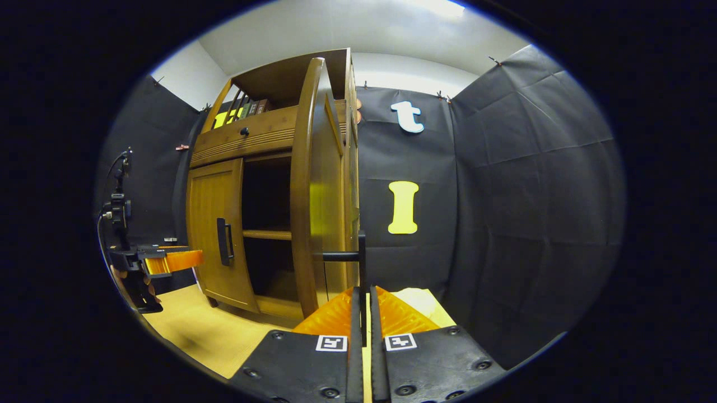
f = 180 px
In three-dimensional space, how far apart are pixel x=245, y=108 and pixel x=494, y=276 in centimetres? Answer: approximately 150.8 centimeters
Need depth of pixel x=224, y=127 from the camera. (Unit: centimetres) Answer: approximately 40.4 centimeters
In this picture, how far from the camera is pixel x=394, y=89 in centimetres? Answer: approximately 100.1 centimeters
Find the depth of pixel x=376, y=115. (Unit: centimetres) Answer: approximately 96.4 centimeters
